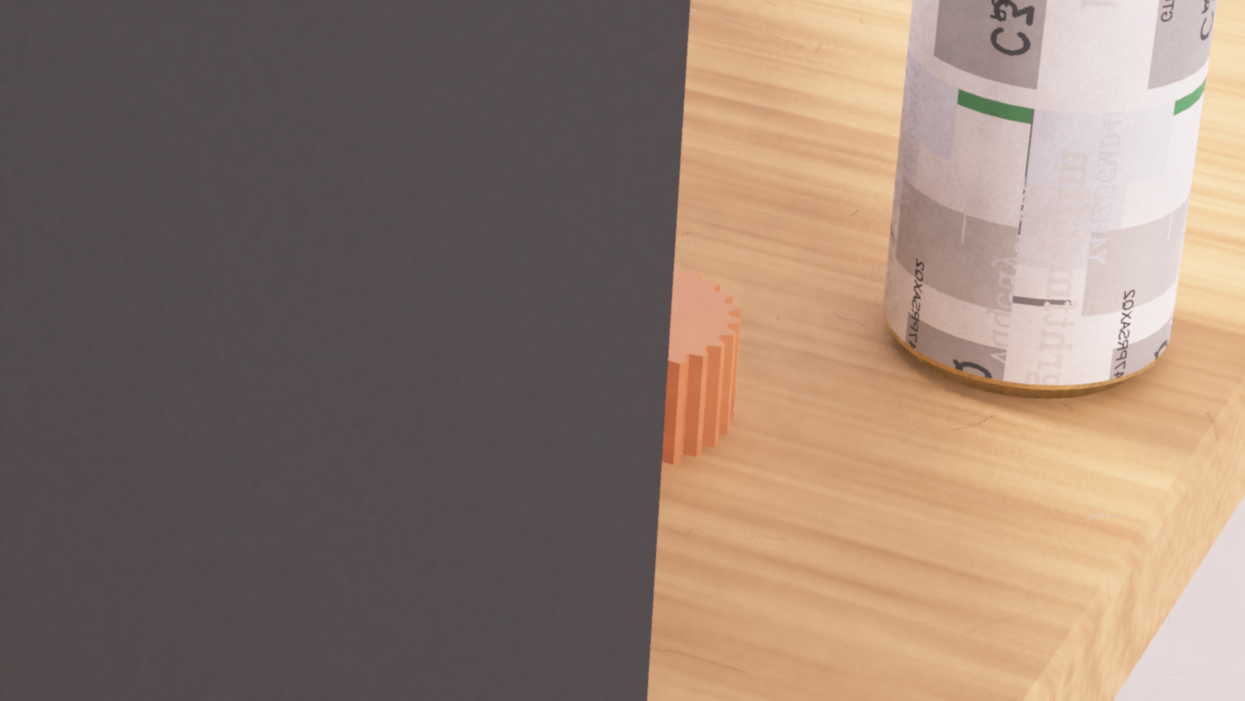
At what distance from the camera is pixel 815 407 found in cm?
59.0

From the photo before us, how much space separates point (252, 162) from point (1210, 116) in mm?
420

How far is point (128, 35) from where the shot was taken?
321 millimetres

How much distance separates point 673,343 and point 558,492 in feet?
0.707

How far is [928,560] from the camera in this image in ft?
1.788

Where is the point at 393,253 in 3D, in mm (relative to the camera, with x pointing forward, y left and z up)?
(336, 23, 10)

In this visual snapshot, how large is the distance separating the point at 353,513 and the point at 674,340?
22.2 cm

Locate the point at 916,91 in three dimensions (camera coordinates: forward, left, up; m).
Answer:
(0.585, -0.052, 0.046)

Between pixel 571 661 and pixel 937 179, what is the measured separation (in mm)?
239

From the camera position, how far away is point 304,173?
331mm

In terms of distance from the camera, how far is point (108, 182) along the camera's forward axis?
0.328m

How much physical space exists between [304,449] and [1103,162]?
25.8cm

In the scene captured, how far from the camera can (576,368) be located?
1.133ft

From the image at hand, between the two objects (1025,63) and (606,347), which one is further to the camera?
(1025,63)

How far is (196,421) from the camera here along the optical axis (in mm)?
342

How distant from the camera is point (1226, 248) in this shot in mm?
657

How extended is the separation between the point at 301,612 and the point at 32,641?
1.12 inches

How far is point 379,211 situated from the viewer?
1.095 ft

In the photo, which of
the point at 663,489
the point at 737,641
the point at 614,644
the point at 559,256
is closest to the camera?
the point at 559,256

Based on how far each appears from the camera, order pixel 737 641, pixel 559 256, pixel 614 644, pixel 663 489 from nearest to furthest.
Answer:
pixel 559 256 < pixel 614 644 < pixel 737 641 < pixel 663 489

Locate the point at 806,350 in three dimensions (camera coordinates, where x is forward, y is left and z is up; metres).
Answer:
(0.609, -0.034, 0.000)

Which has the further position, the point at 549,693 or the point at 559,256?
the point at 549,693
